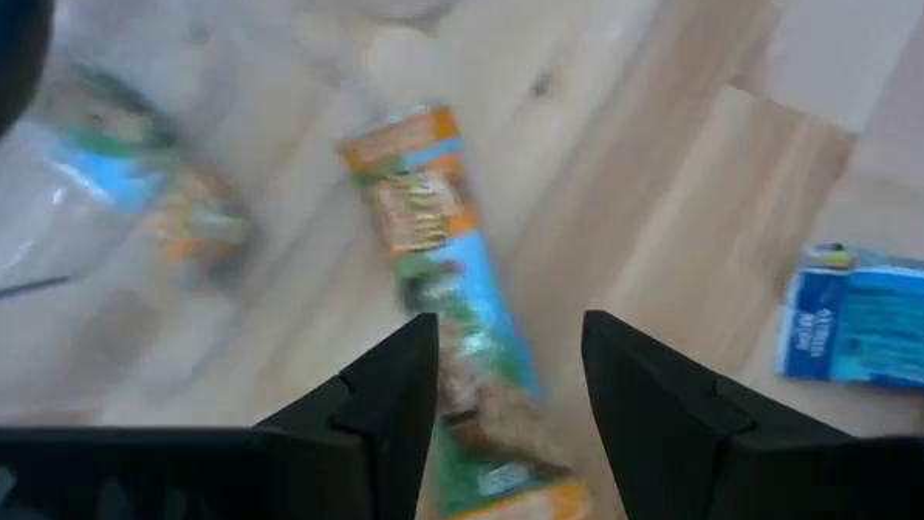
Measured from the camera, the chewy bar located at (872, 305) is 14 cm away.
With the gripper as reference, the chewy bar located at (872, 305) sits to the right.
